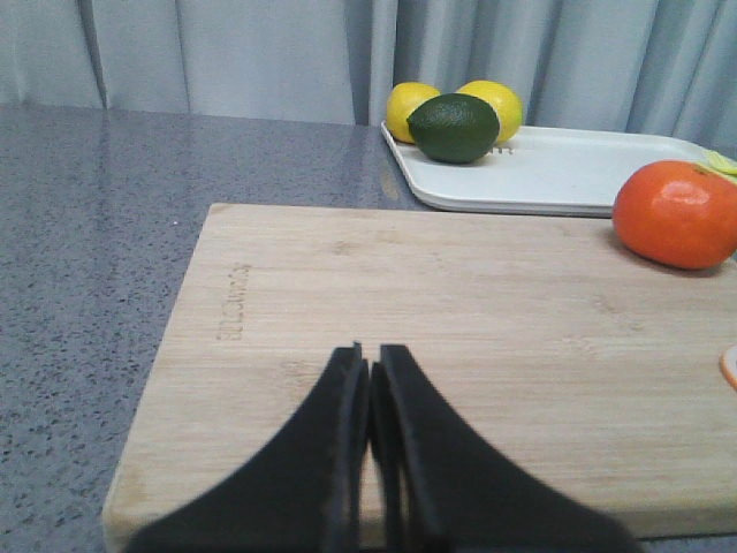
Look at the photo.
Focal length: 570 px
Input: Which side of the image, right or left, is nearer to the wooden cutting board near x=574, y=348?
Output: right
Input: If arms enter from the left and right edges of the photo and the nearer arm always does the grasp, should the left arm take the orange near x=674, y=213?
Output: no
